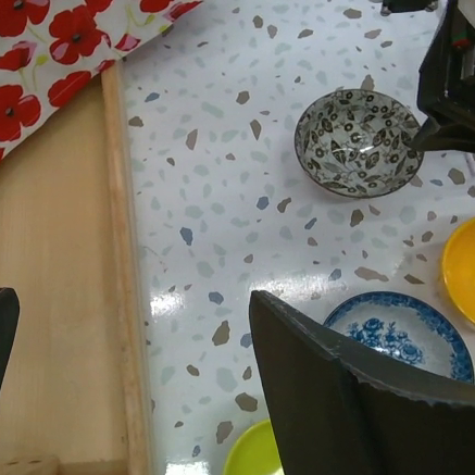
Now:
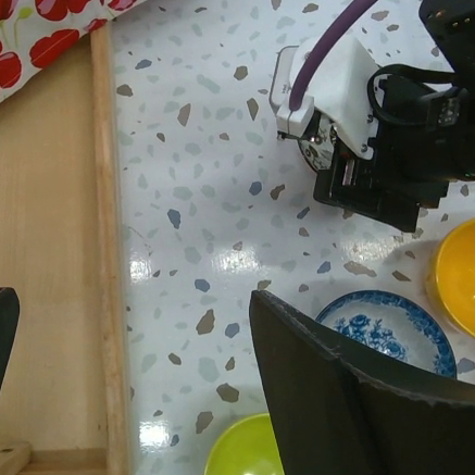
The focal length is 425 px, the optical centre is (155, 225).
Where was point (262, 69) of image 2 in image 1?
[263, 92]
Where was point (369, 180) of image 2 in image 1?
moved
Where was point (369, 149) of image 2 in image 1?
moved
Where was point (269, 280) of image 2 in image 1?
[280, 290]
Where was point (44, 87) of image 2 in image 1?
[63, 124]
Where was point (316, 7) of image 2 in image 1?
[311, 31]
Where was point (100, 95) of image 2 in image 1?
[111, 126]
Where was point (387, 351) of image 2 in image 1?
[402, 353]
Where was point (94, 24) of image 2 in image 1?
[103, 65]
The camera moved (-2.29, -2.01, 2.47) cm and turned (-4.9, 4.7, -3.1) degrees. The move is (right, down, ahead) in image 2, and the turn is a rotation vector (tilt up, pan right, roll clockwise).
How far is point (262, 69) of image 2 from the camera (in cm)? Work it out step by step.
Match in image 1: (263, 92)
Lens distortion: small
Without the rotation = (263, 92) rotated by (4.9, -4.7, 3.1) degrees = (237, 59)
Shift in x = 237 - 262 = -25 px
Pixels from centre = 237 - 155 = 82 px
Depth = (focal length · move right - pixels from centre · move ahead) / shift = (425 · (-2.29) - 82 · 2.47) / (-25) = (-973.25 - 202.54) / (-25) = -1175.79 / (-25) = 47.0 cm
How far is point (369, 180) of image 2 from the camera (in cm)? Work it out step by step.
Match in image 1: it moved, so can't triangulate
Depth ≈ 27.8 cm
